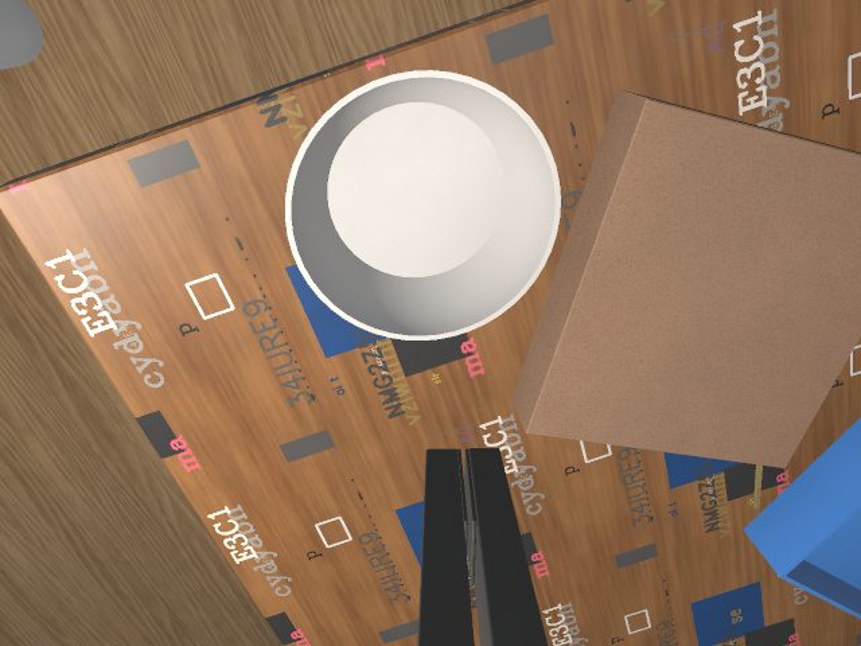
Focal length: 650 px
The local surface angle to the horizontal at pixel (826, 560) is 0°.
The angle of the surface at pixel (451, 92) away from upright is 23°.
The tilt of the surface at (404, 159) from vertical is 90°.
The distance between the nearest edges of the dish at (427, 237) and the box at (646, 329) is 2.7 cm.
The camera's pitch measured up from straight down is 27°.
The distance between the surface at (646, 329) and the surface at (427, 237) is 13.7 cm.
